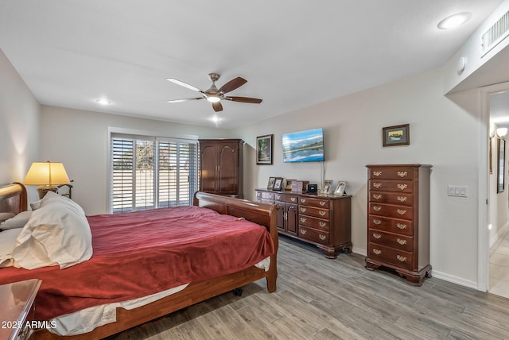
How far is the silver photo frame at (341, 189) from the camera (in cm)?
374.8
